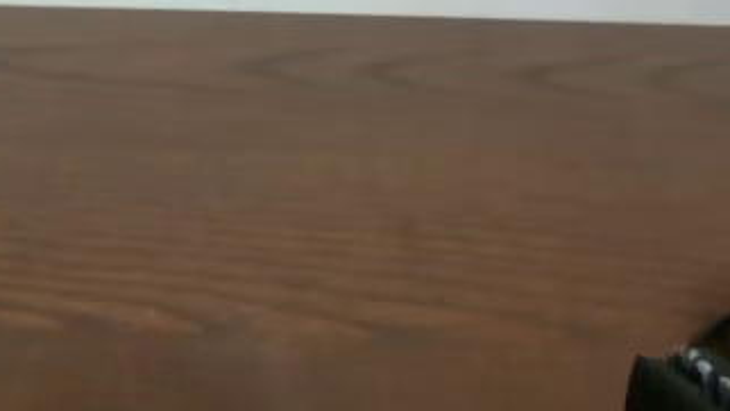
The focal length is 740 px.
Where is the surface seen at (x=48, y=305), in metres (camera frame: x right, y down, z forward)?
(-0.141, 0.044, 0.322)

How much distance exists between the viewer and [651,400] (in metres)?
0.096

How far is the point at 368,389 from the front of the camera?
30.3 centimetres

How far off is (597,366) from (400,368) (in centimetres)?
8.2

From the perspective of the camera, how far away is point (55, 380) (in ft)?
0.955

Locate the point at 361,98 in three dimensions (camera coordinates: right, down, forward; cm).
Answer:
(-0.3, -7.1, 48.9)

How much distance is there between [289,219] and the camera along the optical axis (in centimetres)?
38.3

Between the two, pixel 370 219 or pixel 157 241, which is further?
pixel 370 219

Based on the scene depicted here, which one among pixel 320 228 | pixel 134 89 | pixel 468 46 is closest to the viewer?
pixel 320 228

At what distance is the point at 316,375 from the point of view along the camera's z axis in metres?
0.305

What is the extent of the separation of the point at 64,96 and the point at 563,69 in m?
0.351

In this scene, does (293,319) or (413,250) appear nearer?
(293,319)

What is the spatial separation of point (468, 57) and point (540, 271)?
0.751 feet

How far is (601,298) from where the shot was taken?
1.162 ft

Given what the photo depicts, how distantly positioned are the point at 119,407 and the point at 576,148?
0.303m

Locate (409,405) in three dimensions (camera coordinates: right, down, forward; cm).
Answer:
(1.6, 7.7, 29.9)

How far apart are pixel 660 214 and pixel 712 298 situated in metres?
0.062

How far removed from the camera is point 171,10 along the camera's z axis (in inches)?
23.02

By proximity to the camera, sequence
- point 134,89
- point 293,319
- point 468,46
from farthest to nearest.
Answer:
point 468,46, point 134,89, point 293,319

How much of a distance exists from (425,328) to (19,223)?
0.682 ft

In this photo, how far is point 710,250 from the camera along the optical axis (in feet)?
1.277

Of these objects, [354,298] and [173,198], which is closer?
[354,298]

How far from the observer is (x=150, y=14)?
1.883ft
